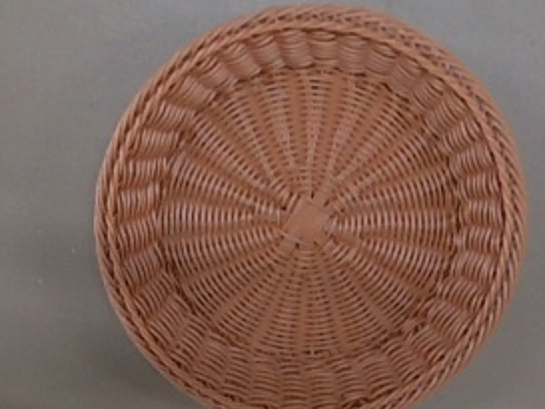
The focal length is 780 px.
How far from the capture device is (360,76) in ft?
1.83

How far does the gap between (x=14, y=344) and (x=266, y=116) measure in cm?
26.5

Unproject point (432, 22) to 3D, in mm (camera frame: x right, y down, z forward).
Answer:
(113, -127, 567)

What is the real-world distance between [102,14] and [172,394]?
0.955 feet

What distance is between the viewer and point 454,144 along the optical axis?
54.8 cm

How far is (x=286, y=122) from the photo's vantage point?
56.5 centimetres

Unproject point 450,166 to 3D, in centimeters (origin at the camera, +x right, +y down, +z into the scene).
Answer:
(12.6, -2.6, 55.9)

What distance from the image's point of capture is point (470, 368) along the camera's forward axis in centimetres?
59.7

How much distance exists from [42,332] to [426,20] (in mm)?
370

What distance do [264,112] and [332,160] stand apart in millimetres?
60

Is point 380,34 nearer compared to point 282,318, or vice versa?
point 380,34

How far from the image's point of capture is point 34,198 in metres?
0.58

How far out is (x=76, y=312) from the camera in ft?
1.95

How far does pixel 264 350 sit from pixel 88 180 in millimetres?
184

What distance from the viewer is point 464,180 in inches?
21.71

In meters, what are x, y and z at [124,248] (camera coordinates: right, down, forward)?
(-0.104, 0.032, 0.544)

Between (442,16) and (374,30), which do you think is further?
(442,16)

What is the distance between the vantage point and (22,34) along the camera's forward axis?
57.1 cm

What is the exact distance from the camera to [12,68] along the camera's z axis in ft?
1.88

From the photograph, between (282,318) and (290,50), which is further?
(282,318)

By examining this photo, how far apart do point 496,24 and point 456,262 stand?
171mm
